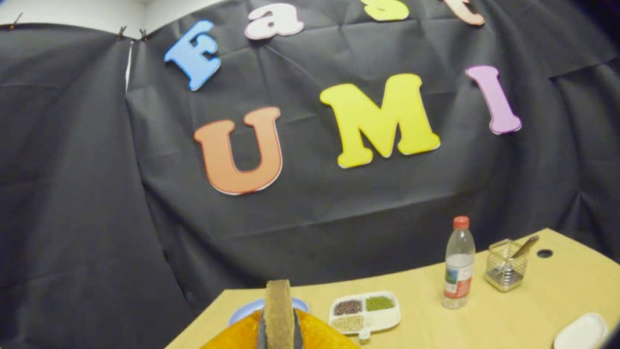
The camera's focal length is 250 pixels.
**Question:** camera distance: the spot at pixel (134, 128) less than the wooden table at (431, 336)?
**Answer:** No

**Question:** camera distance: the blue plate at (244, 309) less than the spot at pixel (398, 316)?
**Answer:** No

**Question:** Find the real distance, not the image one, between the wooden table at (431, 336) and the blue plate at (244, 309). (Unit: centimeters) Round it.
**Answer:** 48 centimeters

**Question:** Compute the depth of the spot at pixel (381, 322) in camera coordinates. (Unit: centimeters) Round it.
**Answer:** 44 centimeters

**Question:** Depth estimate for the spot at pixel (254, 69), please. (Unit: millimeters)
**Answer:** 878 millimeters

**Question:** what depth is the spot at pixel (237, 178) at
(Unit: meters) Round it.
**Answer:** 0.86 meters

